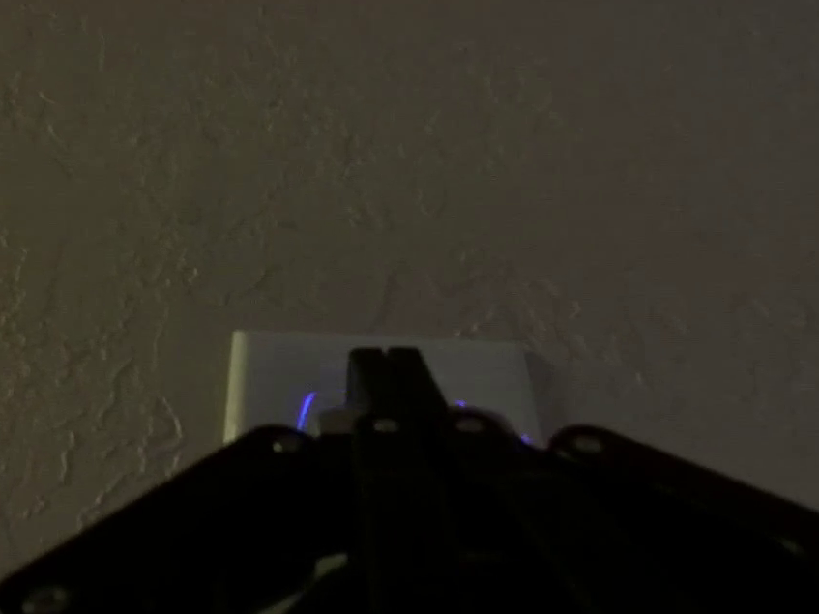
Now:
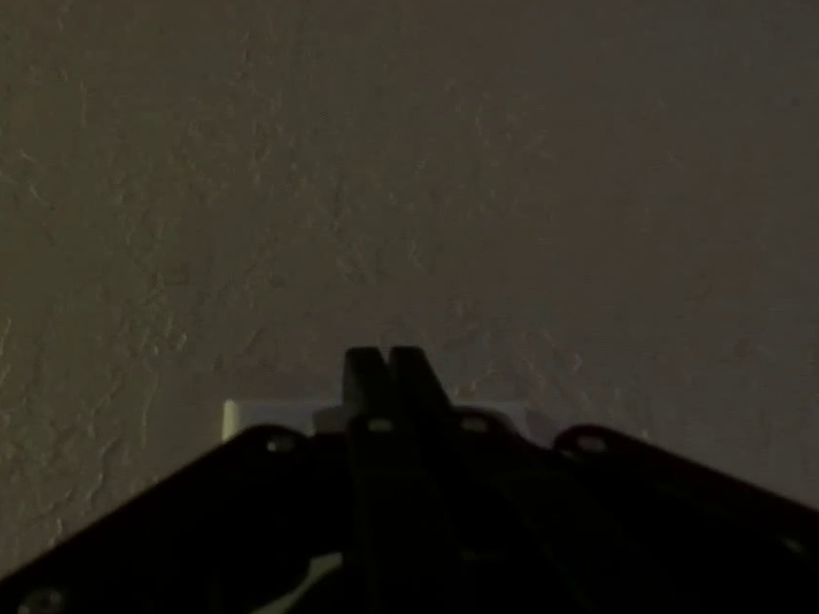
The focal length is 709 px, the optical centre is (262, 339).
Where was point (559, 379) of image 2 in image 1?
[556, 324]
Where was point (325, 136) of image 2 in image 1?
[338, 90]
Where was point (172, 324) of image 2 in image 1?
[184, 259]
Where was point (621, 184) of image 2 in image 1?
[625, 145]
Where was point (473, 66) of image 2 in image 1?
[485, 29]
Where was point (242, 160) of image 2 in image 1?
[256, 109]
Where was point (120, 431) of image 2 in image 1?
[131, 356]
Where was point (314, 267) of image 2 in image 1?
[324, 212]
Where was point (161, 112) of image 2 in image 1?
[179, 61]
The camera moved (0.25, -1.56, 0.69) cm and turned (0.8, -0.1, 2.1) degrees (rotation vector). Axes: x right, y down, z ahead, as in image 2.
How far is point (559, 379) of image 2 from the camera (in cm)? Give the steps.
Match in image 1: (556, 324)
Lens distortion: small
Corrected for the turn = (556, 324) rotated by (-0.8, 0.1, -2.1) degrees = (557, 323)
Shift in y = 323 - 379 = -56 px
Pixels from centre = 323 - 339 = -16 px
Depth = (focal length × move down - pixels from centre × move ahead) / shift = (709 × (-1.56) - (-16) × 0.69) / (-56) = (-1106.04 - (-11.04)) / (-56) = -1095 / (-56) = 19.6 cm
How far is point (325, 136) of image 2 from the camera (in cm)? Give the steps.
Match in image 1: (338, 90)
Lens distortion: small
Corrected for the turn = (338, 90) rotated by (-0.8, 0.1, -2.1) degrees = (330, 98)
Shift in y = 98 - 136 = -38 px
Pixels from centre = 98 - 339 = -241 px
Depth = (focal length × move down - pixels from centre × move ahead) / shift = (709 × (-1.56) - (-241) × 0.69) / (-38) = (-1106.04 - (-166.29)) / (-38) = -939.75 / (-38) = 24.7 cm
